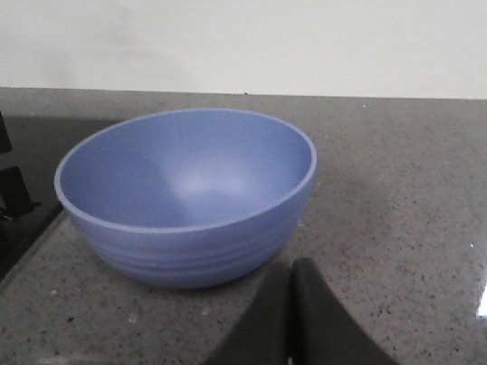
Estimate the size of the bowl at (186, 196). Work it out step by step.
True size: about 12.6 cm
Edges: (58, 198), (307, 198)
Apparent size = 307 - 58 = 249 px
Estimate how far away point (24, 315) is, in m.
0.254
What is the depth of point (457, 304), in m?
0.265
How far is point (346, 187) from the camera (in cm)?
37.3
